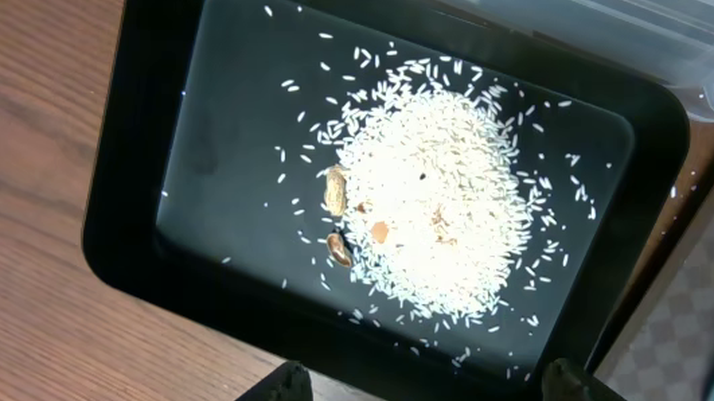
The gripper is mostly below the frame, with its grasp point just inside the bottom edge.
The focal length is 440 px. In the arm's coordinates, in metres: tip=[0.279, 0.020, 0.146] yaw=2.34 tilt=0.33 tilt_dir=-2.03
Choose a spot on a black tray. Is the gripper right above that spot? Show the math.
Black tray: at (160, 237)
Going straight down, the gripper lands at: (452, 251)
Offset right in the picture ≈ -0.185 m
Offset up in the picture ≈ 0.002 m
Picture right, in the arm's axes = (cos(yaw), sin(yaw)) = (cos(2.34), sin(2.34)) = (-0.696, 0.718)
Picture up, in the arm's axes = (-sin(yaw), cos(yaw)) = (-0.718, -0.696)
Move = offset right × picture right + offset up × picture up = -0.185 × (-0.696, 0.718) + 0.002 × (-0.718, -0.696) = (0.127, -0.134) m
New position = tip + move = (0.279, 0.020) + (0.127, -0.134) = (0.406, -0.114) m
Distance to move = √(0.127² + (-0.134)²) = 0.185 m
Lined up (within 0.02 m)? 0.185 ≥ 0.02, so no
